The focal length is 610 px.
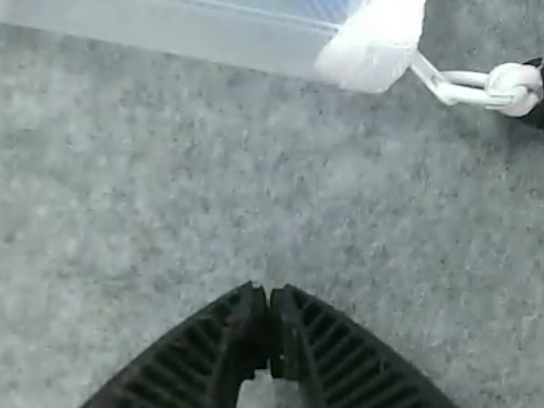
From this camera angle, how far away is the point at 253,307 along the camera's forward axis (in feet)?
0.401

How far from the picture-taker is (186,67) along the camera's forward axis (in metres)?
0.140

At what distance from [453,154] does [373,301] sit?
0.131 ft

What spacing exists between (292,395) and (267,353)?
0.014 metres

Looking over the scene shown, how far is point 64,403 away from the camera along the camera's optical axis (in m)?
0.131

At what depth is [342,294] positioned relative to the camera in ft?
0.451

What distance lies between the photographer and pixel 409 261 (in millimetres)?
139

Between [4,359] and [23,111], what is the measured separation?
0.053 metres

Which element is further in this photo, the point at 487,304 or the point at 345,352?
the point at 487,304

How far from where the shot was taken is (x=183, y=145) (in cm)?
13.8

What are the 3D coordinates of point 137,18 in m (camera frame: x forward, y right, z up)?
(0.136, -0.029, 0.040)

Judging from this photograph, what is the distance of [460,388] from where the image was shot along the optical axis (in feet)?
0.449

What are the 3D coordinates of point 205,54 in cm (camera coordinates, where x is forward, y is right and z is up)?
(14.0, -1.5, 3.4)

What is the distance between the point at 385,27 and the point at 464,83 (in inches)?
0.92

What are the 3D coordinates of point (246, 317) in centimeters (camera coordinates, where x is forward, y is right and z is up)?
(11.6, -0.5, -2.2)

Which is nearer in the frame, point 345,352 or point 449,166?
point 345,352

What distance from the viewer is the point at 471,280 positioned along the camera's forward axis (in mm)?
139

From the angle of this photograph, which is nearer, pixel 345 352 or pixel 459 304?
pixel 345 352

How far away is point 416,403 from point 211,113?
0.079 meters

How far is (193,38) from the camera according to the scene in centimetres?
13.8

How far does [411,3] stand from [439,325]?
0.074 metres
